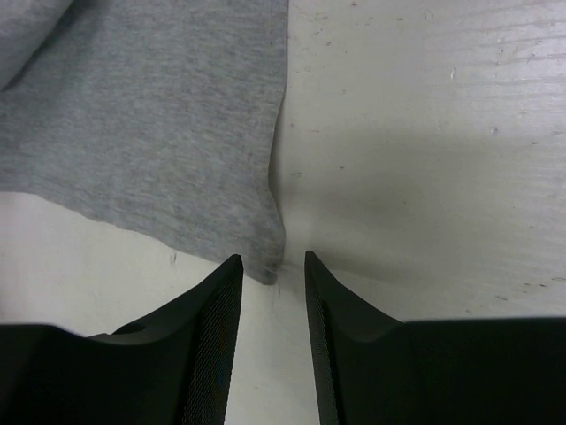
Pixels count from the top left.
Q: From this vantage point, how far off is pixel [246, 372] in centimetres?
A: 18.9
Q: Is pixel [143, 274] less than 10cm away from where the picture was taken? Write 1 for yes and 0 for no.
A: 0
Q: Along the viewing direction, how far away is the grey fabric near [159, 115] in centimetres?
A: 18.0
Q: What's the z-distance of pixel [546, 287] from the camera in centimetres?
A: 10.8
